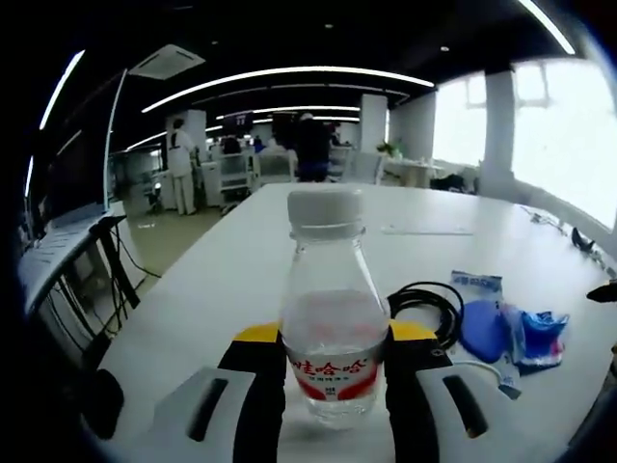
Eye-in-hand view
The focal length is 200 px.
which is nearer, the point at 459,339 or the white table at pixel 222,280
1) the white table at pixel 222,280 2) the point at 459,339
2
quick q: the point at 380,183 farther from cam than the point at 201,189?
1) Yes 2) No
2
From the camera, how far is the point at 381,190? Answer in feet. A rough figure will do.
3 ft.
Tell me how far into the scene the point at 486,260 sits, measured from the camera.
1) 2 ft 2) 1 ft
2
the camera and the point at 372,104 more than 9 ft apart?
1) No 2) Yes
2
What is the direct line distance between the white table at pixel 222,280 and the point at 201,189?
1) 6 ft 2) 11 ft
2
